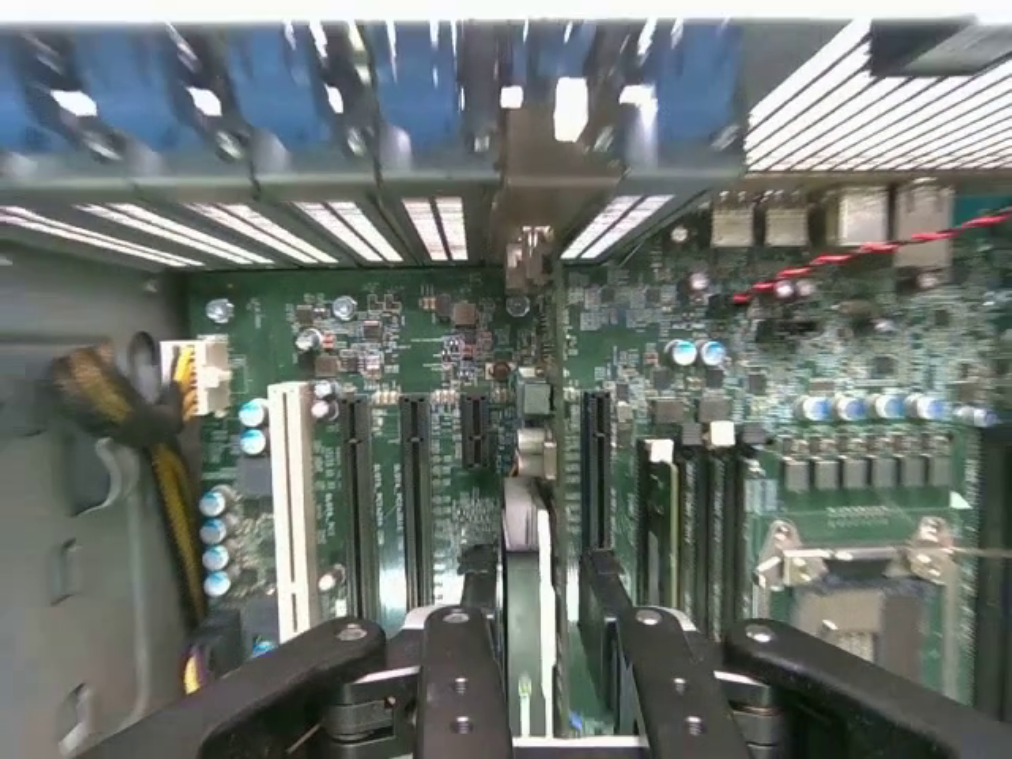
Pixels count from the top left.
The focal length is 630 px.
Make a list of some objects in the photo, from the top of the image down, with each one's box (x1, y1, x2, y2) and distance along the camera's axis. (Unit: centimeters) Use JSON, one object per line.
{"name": "white plastic connector", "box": [160, 335, 232, 416], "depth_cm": 19.5}
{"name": "blue silver cylindrical capacitor", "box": [699, 340, 727, 367], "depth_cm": 21.1}
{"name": "blue silver cylindrical capacitor", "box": [664, 340, 697, 367], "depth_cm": 21.1}
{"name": "black yellow cable bundle", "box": [52, 345, 207, 629], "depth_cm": 14.3}
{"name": "white expansion slot", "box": [267, 383, 321, 644], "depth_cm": 20.2}
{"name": "black expansion slot", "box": [580, 391, 612, 550], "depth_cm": 20.9}
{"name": "black expansion slot", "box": [460, 392, 493, 470], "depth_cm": 21.0}
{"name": "blue silver cylindrical capacitor", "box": [904, 392, 947, 421], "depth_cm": 21.4}
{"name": "black expansion slot", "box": [398, 394, 435, 609], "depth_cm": 21.2}
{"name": "blue silver cylindrical capacitor", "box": [870, 394, 904, 419], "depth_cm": 21.5}
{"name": "blue silver cylindrical capacitor", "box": [833, 394, 868, 422], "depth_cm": 21.5}
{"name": "blue silver cylindrical capacitor", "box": [795, 395, 832, 422], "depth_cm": 21.3}
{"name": "black expansion slot", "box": [338, 397, 380, 618], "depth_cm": 21.0}
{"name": "blue silver cylindrical capacitor", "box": [237, 398, 269, 429], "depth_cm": 20.5}
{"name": "blue silver cylindrical capacitor", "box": [953, 405, 999, 429], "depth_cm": 22.1}
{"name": "blue silver cylindrical capacitor", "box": [239, 429, 267, 457], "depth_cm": 20.5}
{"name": "blue silver cylindrical capacitor", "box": [198, 485, 236, 517], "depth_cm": 20.7}
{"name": "blue silver cylindrical capacitor", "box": [202, 546, 231, 572], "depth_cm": 20.7}
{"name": "blue silver cylindrical capacitor", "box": [204, 571, 232, 598], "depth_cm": 20.8}

